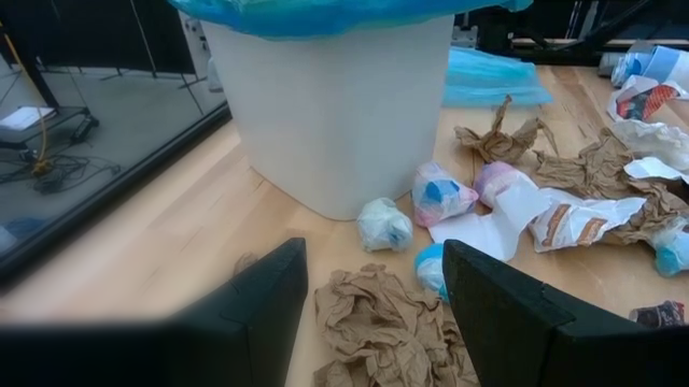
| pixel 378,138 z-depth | 28cm. |
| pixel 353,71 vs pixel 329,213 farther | Pixel 329,213. |
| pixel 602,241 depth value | 27cm. |
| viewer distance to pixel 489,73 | 50cm. |
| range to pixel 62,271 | 29cm. |
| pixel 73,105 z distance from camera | 300cm. |
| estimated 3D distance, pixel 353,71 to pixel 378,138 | 7cm. |
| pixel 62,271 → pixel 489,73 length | 55cm. |
